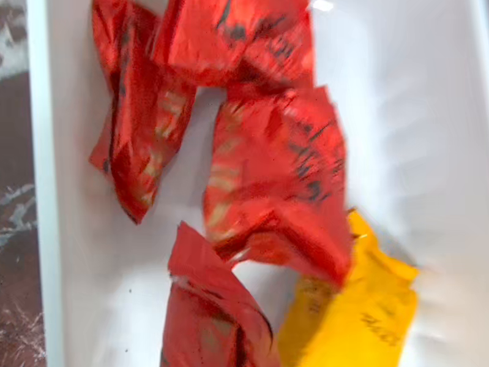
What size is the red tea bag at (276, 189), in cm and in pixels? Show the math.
True size ≈ 6.6 cm
Edges: (274, 94), (279, 264)
Apparent size = √((279 − 274)² + (264 − 94)²) = 170 px
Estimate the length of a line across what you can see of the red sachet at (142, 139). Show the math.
True size ≈ 8.1 cm
Edges: (141, 220), (145, 8)
Apparent size = √((145 − 141)² + (220 − 8)²) = 212 px
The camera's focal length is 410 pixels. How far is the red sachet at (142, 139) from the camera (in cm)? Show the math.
Distance from the camera = focal length × true size ÷ apparent size = 410 × 8.1 ÷ 212 = 15.7 cm
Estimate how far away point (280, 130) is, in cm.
16.4
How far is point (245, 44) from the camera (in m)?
0.163
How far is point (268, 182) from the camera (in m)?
0.152
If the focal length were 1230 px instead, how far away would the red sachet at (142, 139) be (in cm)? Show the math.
Distance from the camera = focal length × true size ÷ apparent size = 1230 × 8.1 ÷ 212 = 47.0 cm
